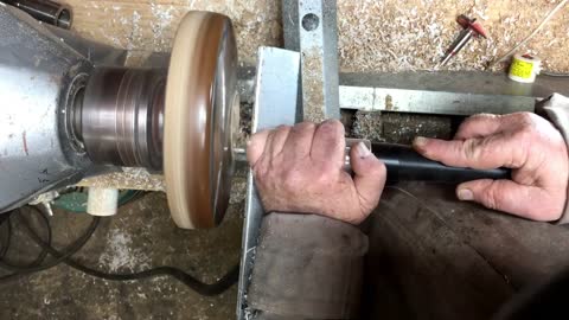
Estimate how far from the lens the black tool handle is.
The depth is 63.8 centimeters.
